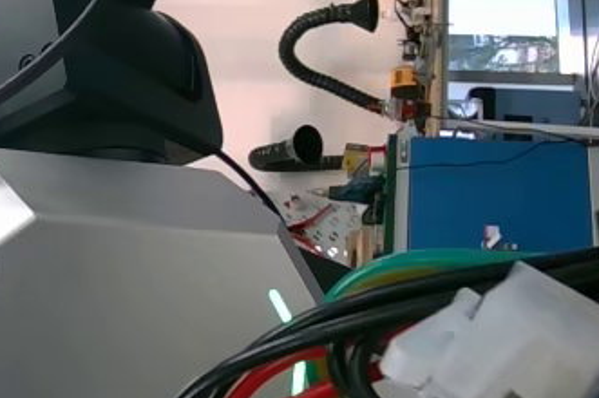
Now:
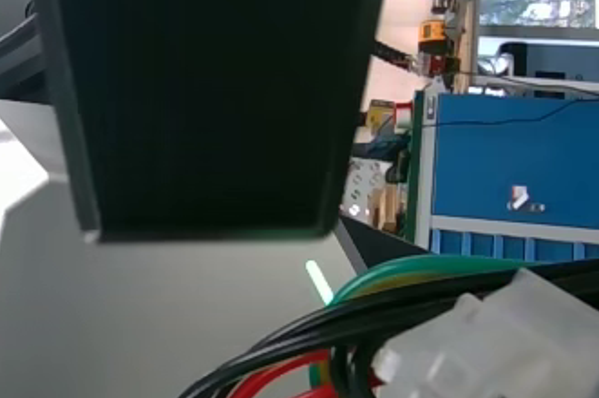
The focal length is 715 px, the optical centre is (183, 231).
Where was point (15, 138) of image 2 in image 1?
[3, 181]
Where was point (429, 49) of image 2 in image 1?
[401, 94]
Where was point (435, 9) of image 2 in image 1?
[405, 56]
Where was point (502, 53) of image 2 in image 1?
[471, 97]
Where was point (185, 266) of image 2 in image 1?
[159, 296]
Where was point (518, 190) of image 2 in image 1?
[491, 230]
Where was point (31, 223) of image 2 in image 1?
[21, 256]
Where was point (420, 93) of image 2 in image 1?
[393, 136]
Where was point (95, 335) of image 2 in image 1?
[77, 359]
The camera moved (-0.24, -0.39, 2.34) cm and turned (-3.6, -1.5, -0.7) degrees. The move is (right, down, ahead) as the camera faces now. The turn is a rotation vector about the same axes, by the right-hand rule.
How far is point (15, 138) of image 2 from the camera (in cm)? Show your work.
In image 1: (3, 181)
Lens distortion: small
Corrected for the turn = (3, 181) rotated by (3.6, 1.5, 0.7) degrees = (23, 134)
Parallax in x = 23 - 15 = 8 px, too small to triangulate
Estimated depth ~ 23.2 cm
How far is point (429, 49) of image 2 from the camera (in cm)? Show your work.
In image 1: (401, 94)
Lens distortion: small
Corrected for the turn = (401, 94) rotated by (3.6, 1.5, 0.7) degrees = (427, 48)
Parallax in x = 427 - 429 = -2 px, too small to triangulate
Estimated depth ~ 286.1 cm
